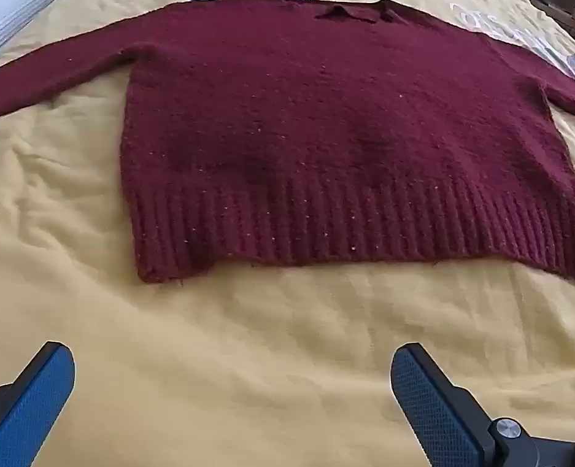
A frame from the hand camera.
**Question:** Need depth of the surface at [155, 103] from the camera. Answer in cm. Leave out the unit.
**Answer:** 24.9

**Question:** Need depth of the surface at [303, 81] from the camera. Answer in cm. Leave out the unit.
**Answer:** 26.7

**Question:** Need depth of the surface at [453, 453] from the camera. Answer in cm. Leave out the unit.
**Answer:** 6.7

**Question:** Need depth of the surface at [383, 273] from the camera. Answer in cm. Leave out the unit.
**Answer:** 20.1

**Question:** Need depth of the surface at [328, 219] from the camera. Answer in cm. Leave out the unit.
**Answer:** 20.5

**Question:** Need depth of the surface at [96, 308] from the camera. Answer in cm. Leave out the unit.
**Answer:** 17.7

